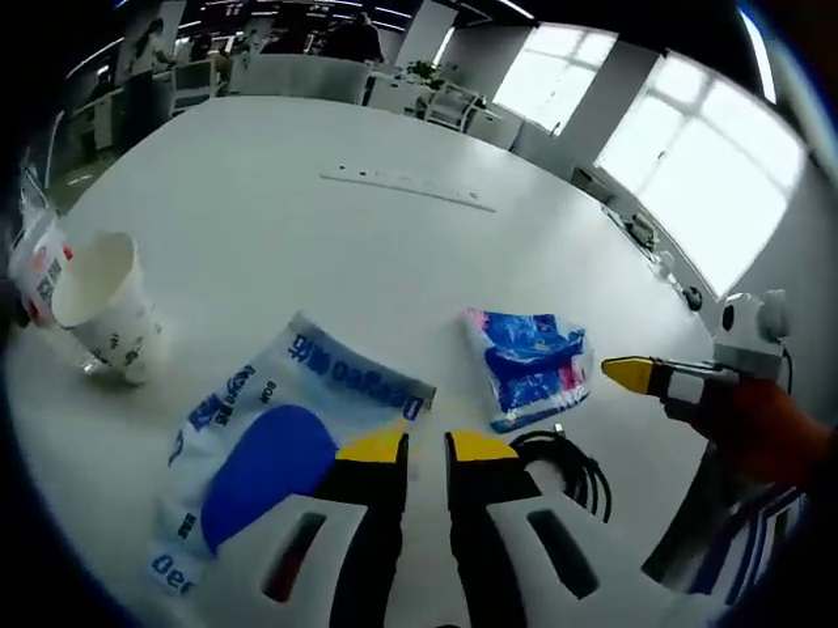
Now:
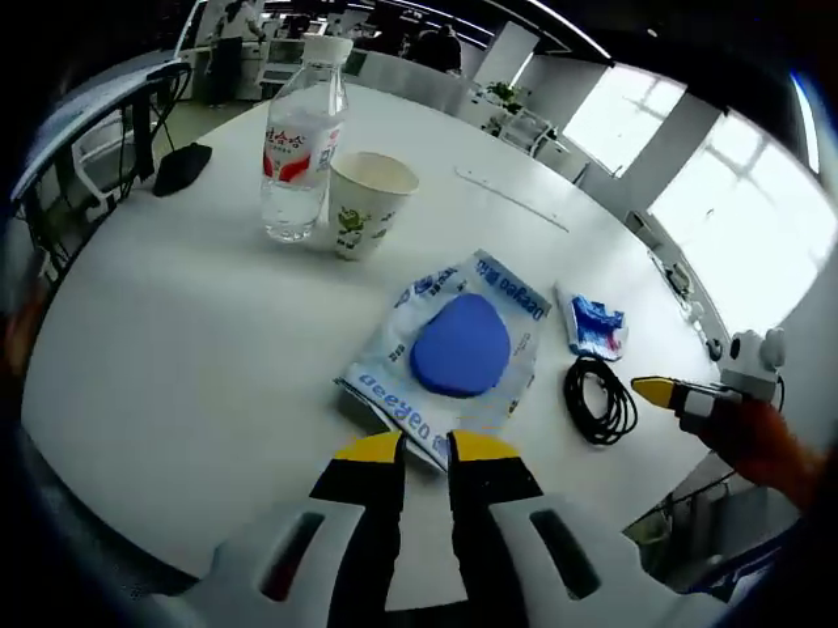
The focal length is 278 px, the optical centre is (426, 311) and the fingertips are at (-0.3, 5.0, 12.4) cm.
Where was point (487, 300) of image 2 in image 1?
[309, 409]
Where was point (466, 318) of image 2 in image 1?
[273, 450]
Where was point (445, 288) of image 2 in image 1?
[241, 406]
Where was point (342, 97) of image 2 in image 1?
out of view
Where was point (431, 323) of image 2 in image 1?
[220, 474]
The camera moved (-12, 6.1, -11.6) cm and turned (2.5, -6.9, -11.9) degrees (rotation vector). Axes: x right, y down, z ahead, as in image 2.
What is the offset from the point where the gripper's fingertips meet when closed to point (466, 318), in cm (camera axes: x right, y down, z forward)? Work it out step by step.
Same point in image 1: (273, 450)
Lens distortion: too large to triangulate
Estimated depth: about 24.0 cm
Right of the camera = (x - centre x) * depth / focal length = (466 - 426) * 24.0 / 278 = 3.5 cm
Down from the camera = (y - centre y) * depth / focal length = (318 - 311) * 24.0 / 278 = 0.6 cm
Offset = (right, down, depth) - fingertips = (3.5, 0.6, 24.0) - (-0.3, 5.0, 12.4) = (3.8, -4.4, 11.6) cm
If I closed now, would that point be between the fingertips? no
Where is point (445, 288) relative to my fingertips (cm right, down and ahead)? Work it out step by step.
Same point in image 1: (241, 406)
Lens distortion: too large to triangulate
Estimated depth: about 25.5 cm
Right of the camera = (x - centre x) * depth / focal length = (445 - 426) * 25.5 / 278 = 1.7 cm
Down from the camera = (y - centre y) * depth / focal length = (288 - 311) * 25.5 / 278 = -2.1 cm
Offset = (right, down, depth) - fingertips = (1.7, -2.1, 25.5) - (-0.3, 5.0, 12.4) = (2.0, -7.1, 13.1) cm
If I closed now, would that point be between the fingertips? no
